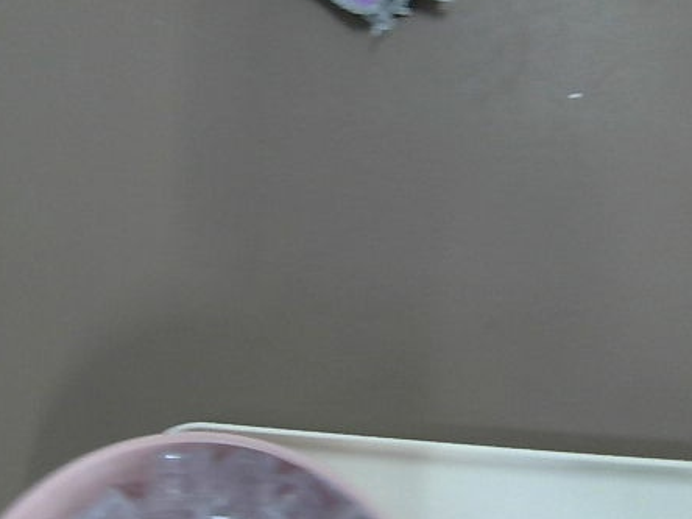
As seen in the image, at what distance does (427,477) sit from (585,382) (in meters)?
0.090

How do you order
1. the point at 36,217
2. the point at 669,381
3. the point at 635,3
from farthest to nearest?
1. the point at 36,217
2. the point at 635,3
3. the point at 669,381

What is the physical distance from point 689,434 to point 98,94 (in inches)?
13.82

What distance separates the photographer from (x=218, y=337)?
375 millimetres

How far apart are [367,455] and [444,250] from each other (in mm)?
110

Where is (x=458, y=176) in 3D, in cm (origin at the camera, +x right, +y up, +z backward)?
(5.8, 4.2, -36.9)

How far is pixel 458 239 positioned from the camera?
365 millimetres

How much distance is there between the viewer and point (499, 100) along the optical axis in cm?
37.0

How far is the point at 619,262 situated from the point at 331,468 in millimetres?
175

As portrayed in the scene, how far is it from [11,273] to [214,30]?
0.563ft

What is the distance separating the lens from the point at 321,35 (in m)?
0.386

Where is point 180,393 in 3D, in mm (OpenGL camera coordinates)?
(-86, -70, -374)

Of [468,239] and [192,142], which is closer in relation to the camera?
[468,239]

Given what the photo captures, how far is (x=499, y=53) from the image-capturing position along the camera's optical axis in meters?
0.373

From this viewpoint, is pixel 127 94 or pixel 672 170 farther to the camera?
pixel 127 94

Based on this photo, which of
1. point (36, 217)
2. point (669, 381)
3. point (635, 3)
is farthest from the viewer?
point (36, 217)

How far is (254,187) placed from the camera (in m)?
0.382

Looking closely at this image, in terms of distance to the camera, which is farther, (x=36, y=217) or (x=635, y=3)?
(x=36, y=217)

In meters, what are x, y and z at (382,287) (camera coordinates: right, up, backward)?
(0.019, -0.014, -0.367)

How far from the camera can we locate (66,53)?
1.325 ft

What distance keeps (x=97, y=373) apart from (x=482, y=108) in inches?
9.61

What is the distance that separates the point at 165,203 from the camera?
15.23 inches

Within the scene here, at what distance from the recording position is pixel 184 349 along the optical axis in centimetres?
37.7
